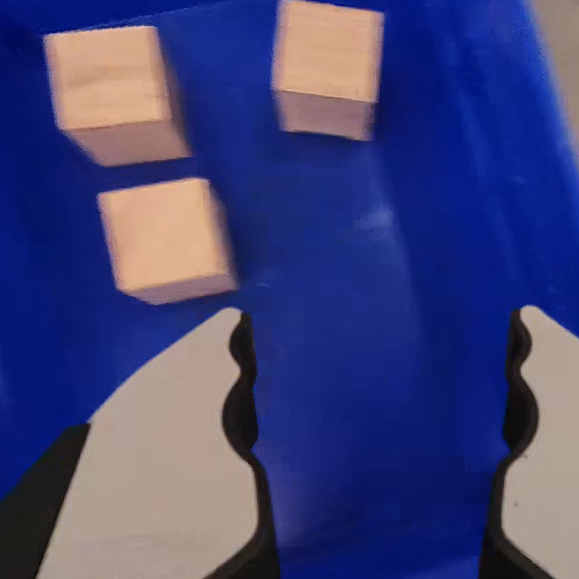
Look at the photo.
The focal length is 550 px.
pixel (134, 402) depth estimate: 9.9 cm
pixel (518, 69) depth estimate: 17.8 cm
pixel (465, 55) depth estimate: 21.2 cm
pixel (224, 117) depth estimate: 28.0 cm
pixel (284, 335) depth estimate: 26.0 cm
